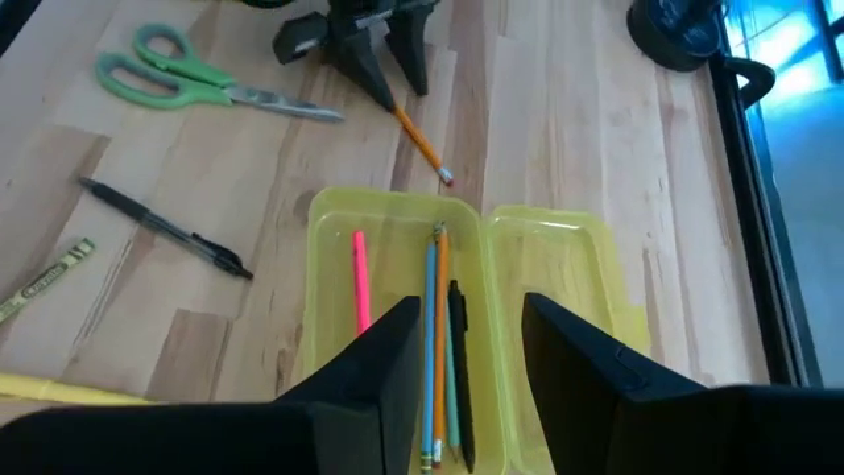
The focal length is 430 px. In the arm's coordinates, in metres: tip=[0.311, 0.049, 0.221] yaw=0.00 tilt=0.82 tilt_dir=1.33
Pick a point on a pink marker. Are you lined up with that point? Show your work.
Pink marker: at (359, 285)
Spot straight below the gripper: (367, 390)
Gap right in the picture: about -0.012 m
Gap up in the picture: about 0.074 m
Picture right, in the arm's axes = (cos(yaw), sin(yaw)) = (cos(0.00), sin(0.00)) = (1.000, 0.000)
Picture up, in the arm's axes = (-sin(yaw), cos(yaw)) = (0.000, 1.000)
Move = gap right * picture right + gap up * picture up = -0.012 * (1.000, 0.000) + 0.074 * (0.000, 1.000) = (-0.012, 0.074) m
Goal = tip + move = (0.311, 0.049) + (-0.012, 0.074) = (0.299, 0.123) m
Length of the move = sqrt((-0.012)^2 + 0.074^2) = 0.075 m
Lined up (within 0.02 m)? 0.075 >= 0.02, so no
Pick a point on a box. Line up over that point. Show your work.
Box: at (394, 264)
Spot straight below the gripper: (367, 390)
Gap right in the picture: about 0.016 m
Gap up in the picture: about 0.098 m
Picture right, in the arm's axes = (cos(yaw), sin(yaw)) = (cos(0.00), sin(0.00)) = (1.000, 0.000)
Picture up, in the arm's axes = (-sin(yaw), cos(yaw)) = (0.000, 1.000)
Move = gap right * picture right + gap up * picture up = 0.016 * (1.000, 0.000) + 0.098 * (0.000, 1.000) = (0.016, 0.098) m
Goal = tip + move = (0.311, 0.049) + (0.016, 0.098) = (0.327, 0.147) m
Length of the move = sqrt(0.016^2 + 0.098^2) = 0.099 m
Lined up before the move (within 0.02 m)? 0.099 >= 0.02, so no
